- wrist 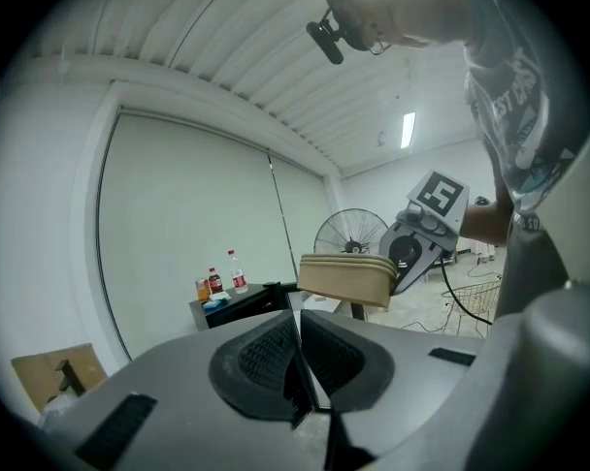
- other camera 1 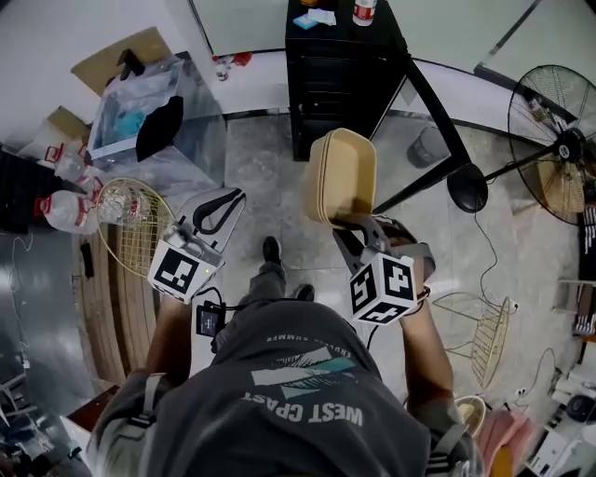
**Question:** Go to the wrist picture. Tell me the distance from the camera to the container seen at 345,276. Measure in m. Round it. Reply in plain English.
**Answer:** The range from the camera to the container seen at 345,276 is 0.2 metres.

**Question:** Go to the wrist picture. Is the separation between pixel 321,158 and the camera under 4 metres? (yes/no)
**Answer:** Yes

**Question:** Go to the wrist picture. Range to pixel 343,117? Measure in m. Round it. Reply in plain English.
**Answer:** The camera is separated from pixel 343,117 by 1.8 metres.

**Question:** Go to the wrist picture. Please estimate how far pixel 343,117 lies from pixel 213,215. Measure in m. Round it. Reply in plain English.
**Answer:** The estimated distance from pixel 213,215 to pixel 343,117 is 2.2 metres.

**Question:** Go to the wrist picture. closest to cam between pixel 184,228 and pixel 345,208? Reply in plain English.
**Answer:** Comparing pixel 184,228 with pixel 345,208, the nearer to the camera is pixel 184,228.

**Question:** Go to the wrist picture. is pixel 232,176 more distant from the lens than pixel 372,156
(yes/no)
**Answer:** No

